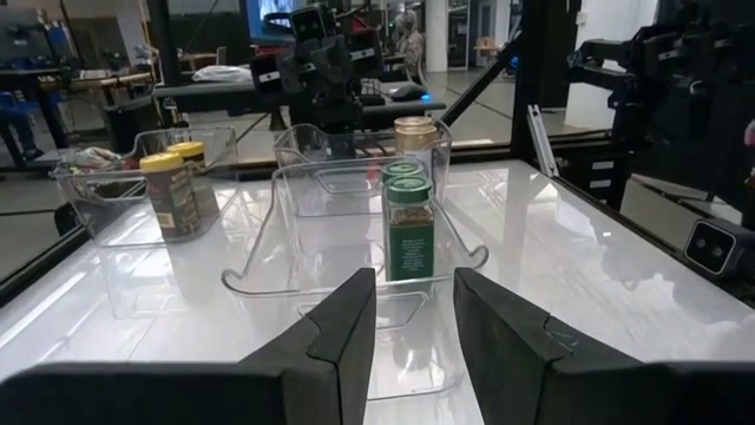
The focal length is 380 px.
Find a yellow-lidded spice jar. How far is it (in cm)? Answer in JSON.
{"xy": [169, 178], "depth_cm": 49.0}
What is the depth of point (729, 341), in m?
0.30
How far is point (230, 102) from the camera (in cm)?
103.7
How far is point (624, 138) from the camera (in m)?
0.81
